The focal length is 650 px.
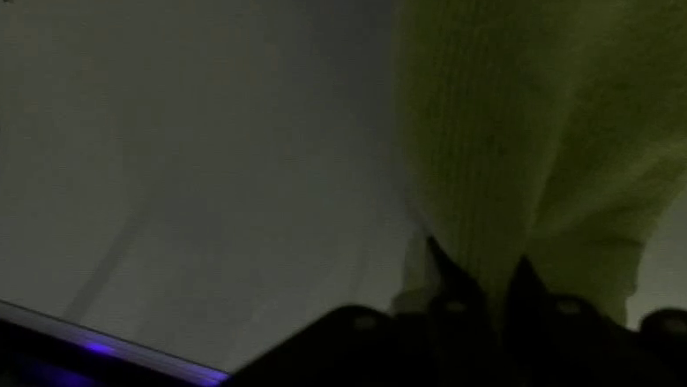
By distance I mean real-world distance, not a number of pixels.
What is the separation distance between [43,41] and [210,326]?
175 millimetres

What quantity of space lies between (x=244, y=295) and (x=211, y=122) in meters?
0.109

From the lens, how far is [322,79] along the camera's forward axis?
0.224 metres

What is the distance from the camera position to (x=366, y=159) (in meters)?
0.243

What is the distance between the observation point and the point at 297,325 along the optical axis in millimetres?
333

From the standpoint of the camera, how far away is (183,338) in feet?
1.242

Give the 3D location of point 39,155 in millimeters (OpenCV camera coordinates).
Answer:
(-138, -17, 300)

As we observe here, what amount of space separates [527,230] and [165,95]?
15.6 centimetres

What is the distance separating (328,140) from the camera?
24.2 cm

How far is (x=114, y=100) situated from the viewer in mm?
262

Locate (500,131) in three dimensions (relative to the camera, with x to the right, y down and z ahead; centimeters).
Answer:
(3.7, -1.5, 15.1)

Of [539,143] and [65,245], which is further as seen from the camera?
[65,245]

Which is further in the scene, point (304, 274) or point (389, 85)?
point (304, 274)

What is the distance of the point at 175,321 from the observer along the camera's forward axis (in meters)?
0.367

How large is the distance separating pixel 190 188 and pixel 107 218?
60 mm

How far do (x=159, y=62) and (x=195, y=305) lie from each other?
15.3 centimetres

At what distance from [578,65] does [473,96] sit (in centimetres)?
3.2

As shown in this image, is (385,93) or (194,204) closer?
(385,93)

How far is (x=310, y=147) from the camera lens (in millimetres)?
247

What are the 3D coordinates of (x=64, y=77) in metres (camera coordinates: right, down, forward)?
(-0.110, -0.046, 0.261)

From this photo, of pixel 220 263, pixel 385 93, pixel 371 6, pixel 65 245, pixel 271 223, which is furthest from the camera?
pixel 65 245

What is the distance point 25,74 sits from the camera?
0.267 meters

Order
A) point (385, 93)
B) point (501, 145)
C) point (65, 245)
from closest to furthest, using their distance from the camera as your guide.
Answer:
point (501, 145), point (385, 93), point (65, 245)
